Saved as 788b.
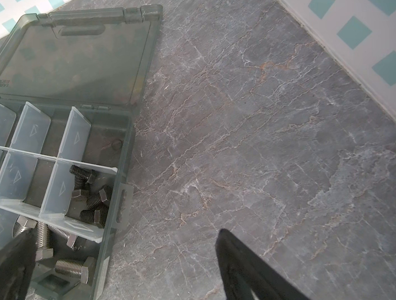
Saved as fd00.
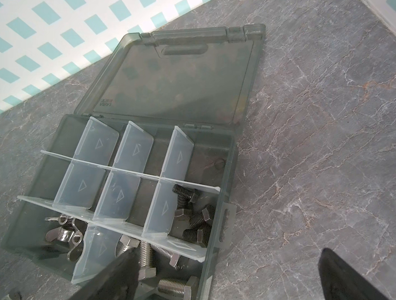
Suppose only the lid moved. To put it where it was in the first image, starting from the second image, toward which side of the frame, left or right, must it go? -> left
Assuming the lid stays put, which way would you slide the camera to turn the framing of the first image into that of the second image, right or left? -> left
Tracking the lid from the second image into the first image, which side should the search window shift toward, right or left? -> left
